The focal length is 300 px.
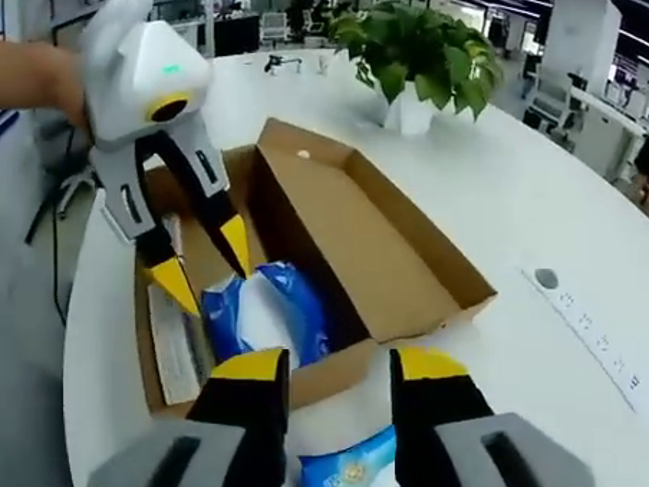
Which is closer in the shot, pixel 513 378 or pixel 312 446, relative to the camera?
pixel 312 446

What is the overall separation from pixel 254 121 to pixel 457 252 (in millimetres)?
542

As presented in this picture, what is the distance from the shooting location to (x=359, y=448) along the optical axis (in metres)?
0.170

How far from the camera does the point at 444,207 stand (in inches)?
17.13

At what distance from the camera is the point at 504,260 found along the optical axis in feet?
1.169

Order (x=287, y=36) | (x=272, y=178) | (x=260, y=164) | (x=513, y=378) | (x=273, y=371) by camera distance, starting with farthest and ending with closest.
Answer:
(x=287, y=36), (x=260, y=164), (x=272, y=178), (x=513, y=378), (x=273, y=371)

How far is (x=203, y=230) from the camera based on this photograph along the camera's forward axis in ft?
1.224

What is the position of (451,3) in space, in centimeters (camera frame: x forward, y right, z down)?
(432.3, 257.0, -486.0)

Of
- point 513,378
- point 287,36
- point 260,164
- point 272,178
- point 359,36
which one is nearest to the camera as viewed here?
point 513,378

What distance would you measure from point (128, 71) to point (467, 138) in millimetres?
711

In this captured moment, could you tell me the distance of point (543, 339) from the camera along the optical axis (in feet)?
0.876

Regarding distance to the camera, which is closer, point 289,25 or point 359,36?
point 359,36

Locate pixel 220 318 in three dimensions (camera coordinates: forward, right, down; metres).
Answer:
(0.227, -0.083, 0.061)

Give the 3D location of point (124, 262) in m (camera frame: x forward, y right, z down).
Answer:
(0.329, -0.258, 0.029)

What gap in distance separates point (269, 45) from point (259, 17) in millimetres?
2695

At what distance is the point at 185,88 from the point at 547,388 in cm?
39.3

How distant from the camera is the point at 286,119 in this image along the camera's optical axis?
0.654 meters

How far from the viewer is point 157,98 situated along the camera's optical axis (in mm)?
120

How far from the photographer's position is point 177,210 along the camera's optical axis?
0.369m

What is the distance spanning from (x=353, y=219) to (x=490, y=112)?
2.702 ft

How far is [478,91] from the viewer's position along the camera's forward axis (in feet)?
1.536

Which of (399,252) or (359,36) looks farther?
(359,36)

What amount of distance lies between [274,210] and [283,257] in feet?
0.176
